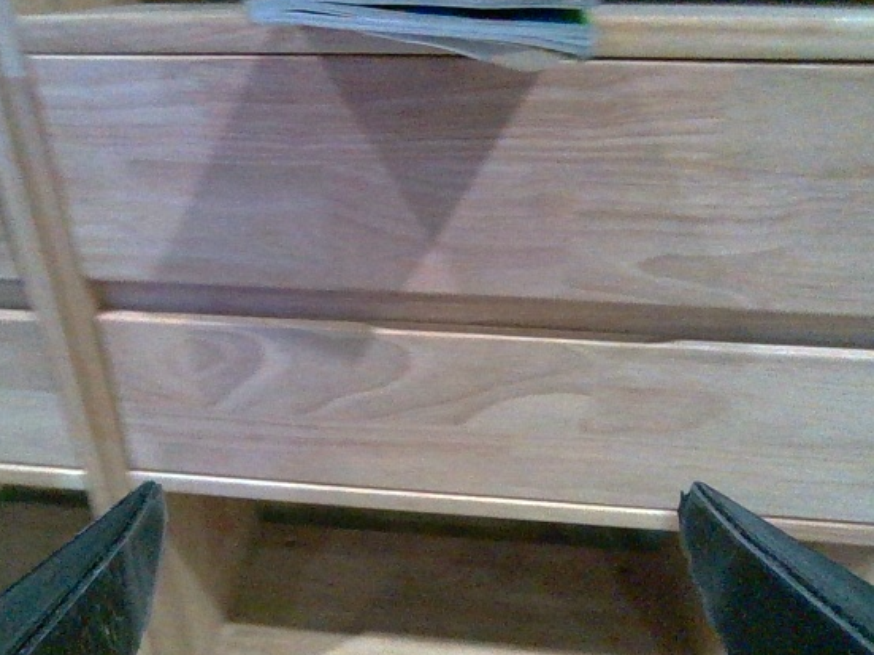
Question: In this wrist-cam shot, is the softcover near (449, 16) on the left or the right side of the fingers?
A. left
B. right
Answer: B

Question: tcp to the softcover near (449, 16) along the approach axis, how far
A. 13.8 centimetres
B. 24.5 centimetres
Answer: B

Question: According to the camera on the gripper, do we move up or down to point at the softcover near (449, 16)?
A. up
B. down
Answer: A

